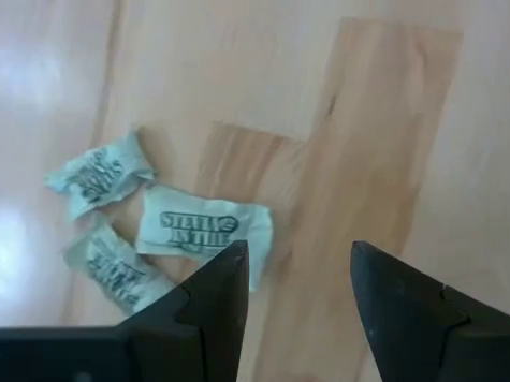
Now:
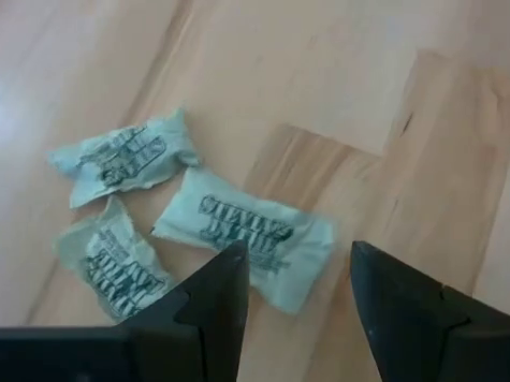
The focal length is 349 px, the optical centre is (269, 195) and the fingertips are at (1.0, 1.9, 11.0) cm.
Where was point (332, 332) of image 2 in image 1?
[282, 298]
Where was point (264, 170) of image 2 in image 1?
[208, 172]
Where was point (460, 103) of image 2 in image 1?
[384, 70]
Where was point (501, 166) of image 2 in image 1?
[430, 129]
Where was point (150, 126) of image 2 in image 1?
[109, 150]
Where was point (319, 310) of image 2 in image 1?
[269, 281]
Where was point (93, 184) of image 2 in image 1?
[80, 200]
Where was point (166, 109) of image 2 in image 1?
[122, 127]
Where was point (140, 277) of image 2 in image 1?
[127, 272]
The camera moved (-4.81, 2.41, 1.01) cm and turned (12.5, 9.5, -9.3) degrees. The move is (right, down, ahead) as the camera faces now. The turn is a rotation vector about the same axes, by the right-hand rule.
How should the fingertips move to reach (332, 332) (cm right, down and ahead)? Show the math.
Match in image 1: (282, 298)
Lens distortion: small
Corrected for the turn = (282, 298) rotated by (-12.5, -9.5, 9.3) degrees = (197, 386)
Shift in x = 197 - 332 = -135 px
Pixels from centre = 197 - 269 = -72 px
Depth = (focal length * move right - pixels from centre * move ahead) / shift = (349 * (-4.81) - (-72) * 1.01) / (-135) = (-1678.69 - (-72.72)) / (-135) = -1605.97 / (-135) = 11.9 cm
Right of the camera = (x - centre x) * depth / focal length = (332 - 269) * 11.9 / 349 = 2.1 cm
Down from the camera = (y - centre y) * depth / focal length = (332 - 195) * 11.9 / 349 = 4.7 cm
Offset = (right, down, depth) - fingertips = (2.1, 4.7, 11.9) - (1.0, 1.9, 11.0) = (1.1, 2.8, 0.9) cm
If I closed now, would that point be between the fingertips? no
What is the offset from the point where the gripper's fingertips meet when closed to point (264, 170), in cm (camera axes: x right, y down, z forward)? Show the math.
Match in image 1: (208, 172)
Lens distortion: small
Corrected for the turn = (208, 172) rotated by (-12.5, -9.5, 9.3) degrees = (144, 234)
Shift in x = 144 - 264 = -120 px
Pixels from centre = 144 - 269 = -125 px
Depth = (focal length * move right - pixels from centre * move ahead) / shift = (349 * (-4.81) - (-125) * 1.01) / (-120) = (-1678.69 - (-126.25)) / (-120) = -1552.44 / (-120) = 12.9 cm
Right of the camera = (x - centre x) * depth / focal length = (264 - 269) * 12.9 / 349 = -0.2 cm
Down from the camera = (y - centre y) * depth / focal length = (170 - 195) * 12.9 / 349 = -0.9 cm
Offset = (right, down, depth) - fingertips = (-0.2, -0.9, 12.9) - (1.0, 1.9, 11.0) = (-1.2, -2.8, 1.9) cm
If I closed now, would that point be between the fingertips? no
